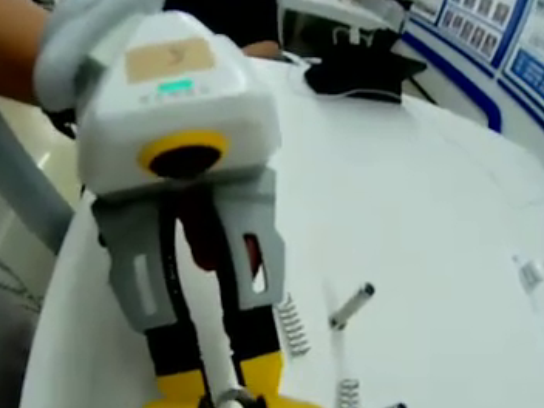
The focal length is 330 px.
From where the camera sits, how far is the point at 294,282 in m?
0.281

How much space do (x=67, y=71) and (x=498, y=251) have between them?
0.520 meters

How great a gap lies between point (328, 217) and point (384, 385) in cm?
18.3

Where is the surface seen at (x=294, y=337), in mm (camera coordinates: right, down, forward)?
(19, 102, 235)

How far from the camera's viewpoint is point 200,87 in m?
0.084

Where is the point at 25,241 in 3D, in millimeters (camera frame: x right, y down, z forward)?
(-1026, 131, 1074)

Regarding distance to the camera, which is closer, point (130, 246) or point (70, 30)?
point (70, 30)

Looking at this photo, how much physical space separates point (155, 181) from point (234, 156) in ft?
0.104

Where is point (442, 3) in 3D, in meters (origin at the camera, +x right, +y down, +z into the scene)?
(1.909, -2.221, 2.703)

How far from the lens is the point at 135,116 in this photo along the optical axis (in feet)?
0.258

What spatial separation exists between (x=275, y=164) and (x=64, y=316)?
0.284m

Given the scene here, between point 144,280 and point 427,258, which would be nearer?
point 144,280

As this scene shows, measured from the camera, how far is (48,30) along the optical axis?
0.253 ft

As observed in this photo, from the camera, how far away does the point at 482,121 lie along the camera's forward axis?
92.05 inches

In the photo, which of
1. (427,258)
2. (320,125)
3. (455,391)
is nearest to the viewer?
(455,391)

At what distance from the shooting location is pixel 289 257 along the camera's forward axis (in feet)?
0.981

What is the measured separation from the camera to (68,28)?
0.075 meters

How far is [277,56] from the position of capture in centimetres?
107.5

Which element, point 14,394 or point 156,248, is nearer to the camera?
point 156,248

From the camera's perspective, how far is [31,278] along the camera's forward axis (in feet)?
3.221

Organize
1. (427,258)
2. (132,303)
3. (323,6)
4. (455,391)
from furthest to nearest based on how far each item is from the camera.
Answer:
(323,6) > (427,258) > (455,391) > (132,303)

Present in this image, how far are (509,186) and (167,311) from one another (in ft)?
2.360

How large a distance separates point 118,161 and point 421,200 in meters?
0.416
